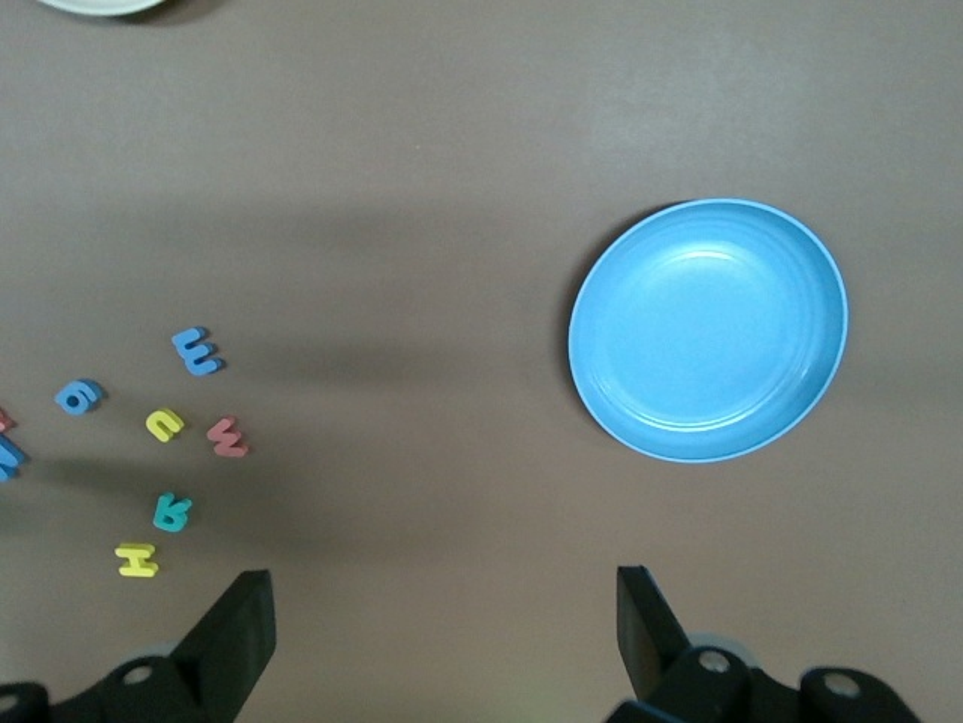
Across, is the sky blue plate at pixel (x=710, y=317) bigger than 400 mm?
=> Nope.
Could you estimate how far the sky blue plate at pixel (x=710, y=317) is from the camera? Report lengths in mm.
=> 433 mm.
